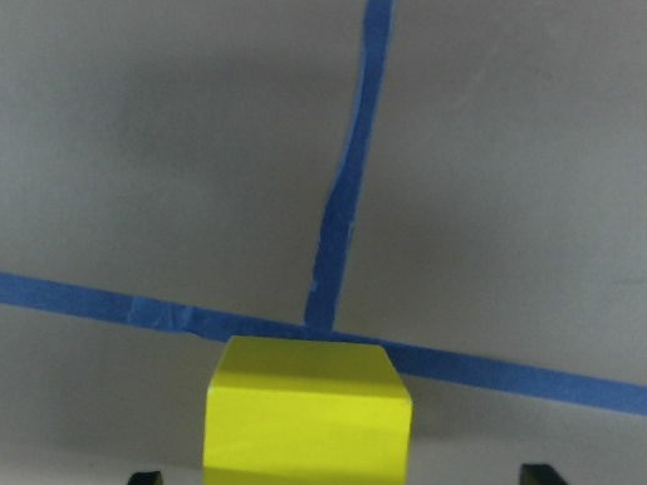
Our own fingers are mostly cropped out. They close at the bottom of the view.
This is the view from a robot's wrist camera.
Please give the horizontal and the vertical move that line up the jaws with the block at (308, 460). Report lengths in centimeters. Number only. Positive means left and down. (0.8, -1.2)
